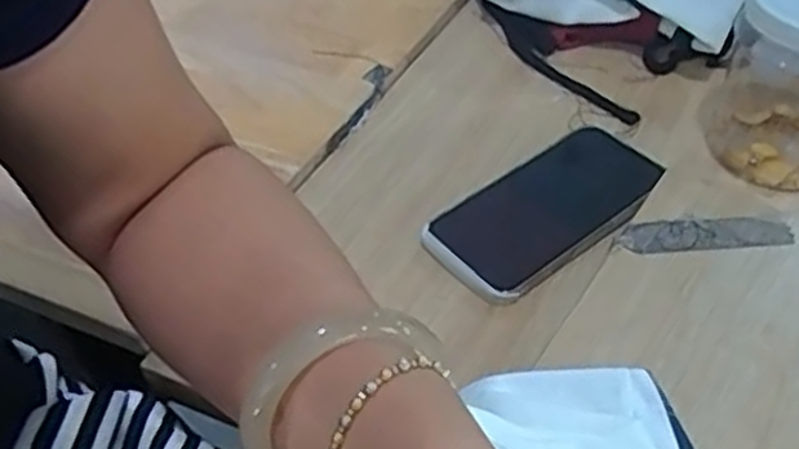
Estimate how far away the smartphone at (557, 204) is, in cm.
53.3
